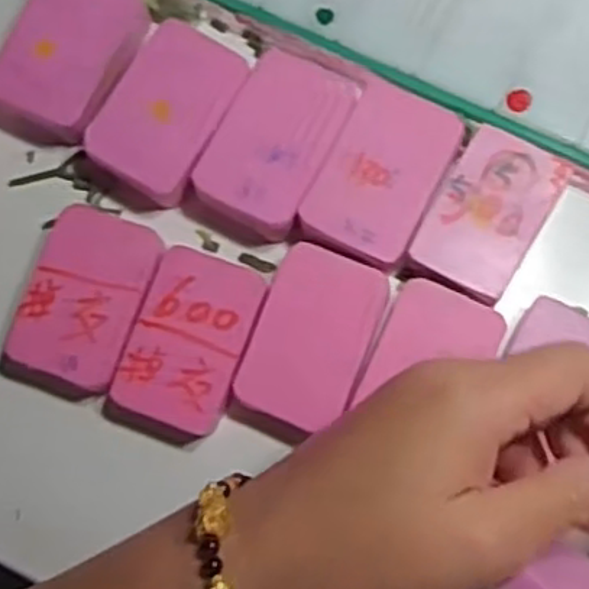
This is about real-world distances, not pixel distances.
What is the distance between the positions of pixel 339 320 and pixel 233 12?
0.502ft

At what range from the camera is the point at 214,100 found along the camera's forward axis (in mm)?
389

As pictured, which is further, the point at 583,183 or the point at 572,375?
the point at 583,183

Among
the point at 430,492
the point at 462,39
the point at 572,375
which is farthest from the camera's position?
the point at 462,39

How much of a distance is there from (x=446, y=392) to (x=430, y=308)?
11.3 centimetres

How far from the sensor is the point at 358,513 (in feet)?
0.814

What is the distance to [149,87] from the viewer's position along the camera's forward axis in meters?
0.392

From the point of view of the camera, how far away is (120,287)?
377 mm

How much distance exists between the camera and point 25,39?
40.2 centimetres

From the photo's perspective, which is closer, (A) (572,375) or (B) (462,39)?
(A) (572,375)

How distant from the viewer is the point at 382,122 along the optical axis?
0.382 metres

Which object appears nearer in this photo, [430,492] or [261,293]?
[430,492]

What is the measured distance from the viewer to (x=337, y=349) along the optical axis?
37.2cm

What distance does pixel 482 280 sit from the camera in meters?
0.374

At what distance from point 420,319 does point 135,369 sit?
0.118m

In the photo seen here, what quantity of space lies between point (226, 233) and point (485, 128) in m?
0.120

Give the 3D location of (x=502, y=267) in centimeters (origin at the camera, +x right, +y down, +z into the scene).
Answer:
(8.6, -1.1, 37.3)

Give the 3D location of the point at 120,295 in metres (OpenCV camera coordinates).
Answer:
(-0.072, 0.001, 0.376)

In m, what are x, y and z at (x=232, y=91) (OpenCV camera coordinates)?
(-0.026, -0.086, 0.390)

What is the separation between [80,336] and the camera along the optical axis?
0.374 m

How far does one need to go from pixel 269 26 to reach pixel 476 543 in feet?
0.860

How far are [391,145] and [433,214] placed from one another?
0.111 feet

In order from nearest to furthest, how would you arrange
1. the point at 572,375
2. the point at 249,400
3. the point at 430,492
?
the point at 430,492 < the point at 572,375 < the point at 249,400
